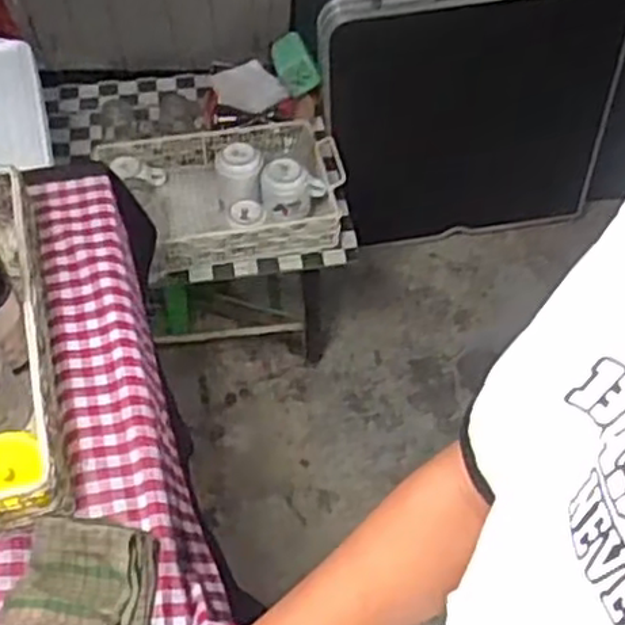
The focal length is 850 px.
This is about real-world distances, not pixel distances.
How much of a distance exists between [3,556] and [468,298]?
4.541 feet

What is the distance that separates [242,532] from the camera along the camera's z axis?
5.263 feet

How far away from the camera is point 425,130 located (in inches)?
71.88

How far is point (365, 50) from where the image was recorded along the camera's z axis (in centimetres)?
164.1

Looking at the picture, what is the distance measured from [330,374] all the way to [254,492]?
0.315 metres

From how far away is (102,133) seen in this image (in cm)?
167.4

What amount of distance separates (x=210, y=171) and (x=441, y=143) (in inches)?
21.91

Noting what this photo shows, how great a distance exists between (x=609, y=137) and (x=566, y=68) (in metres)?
0.233

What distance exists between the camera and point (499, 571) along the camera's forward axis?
1.389 ft

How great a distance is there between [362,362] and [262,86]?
0.627 meters

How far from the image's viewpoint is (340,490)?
1666 millimetres

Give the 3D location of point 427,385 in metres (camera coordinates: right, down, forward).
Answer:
(0.251, 0.160, 1.843)

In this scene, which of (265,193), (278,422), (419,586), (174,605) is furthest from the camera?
(278,422)

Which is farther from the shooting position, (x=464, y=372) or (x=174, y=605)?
(x=464, y=372)

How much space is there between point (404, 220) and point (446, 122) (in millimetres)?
263

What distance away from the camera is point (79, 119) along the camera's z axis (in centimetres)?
170.5

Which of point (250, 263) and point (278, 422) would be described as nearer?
point (250, 263)

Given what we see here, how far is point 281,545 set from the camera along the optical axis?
5.236 ft

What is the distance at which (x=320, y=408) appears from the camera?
5.937 feet

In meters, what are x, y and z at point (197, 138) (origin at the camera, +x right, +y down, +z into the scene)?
(-0.215, -0.323, 1.592)

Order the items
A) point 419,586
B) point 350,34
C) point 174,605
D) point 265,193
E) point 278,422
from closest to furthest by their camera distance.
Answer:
1. point 419,586
2. point 174,605
3. point 265,193
4. point 350,34
5. point 278,422

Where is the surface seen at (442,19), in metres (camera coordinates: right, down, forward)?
(0.249, -0.559, 1.632)

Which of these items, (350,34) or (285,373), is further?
(285,373)
